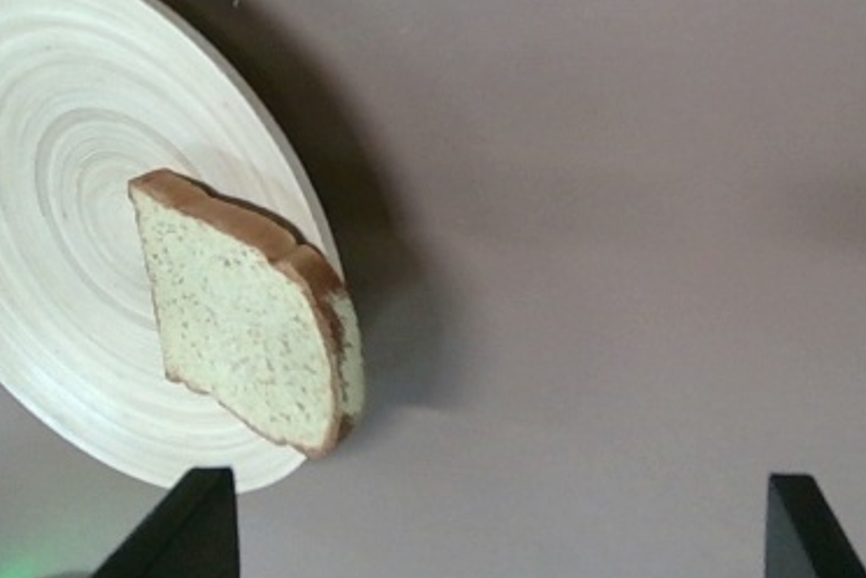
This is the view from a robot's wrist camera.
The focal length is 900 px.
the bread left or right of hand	left
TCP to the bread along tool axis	10 inches
